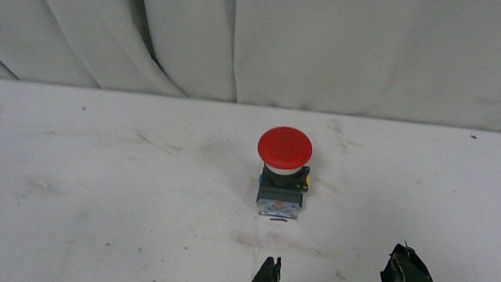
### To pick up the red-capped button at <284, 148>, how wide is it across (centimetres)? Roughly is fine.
4

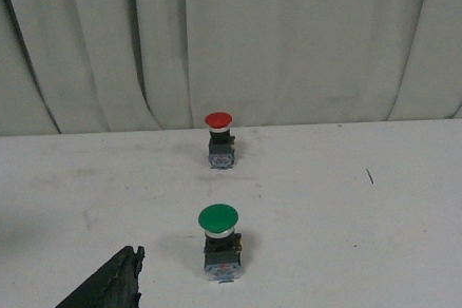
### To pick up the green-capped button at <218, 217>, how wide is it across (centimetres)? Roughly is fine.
4

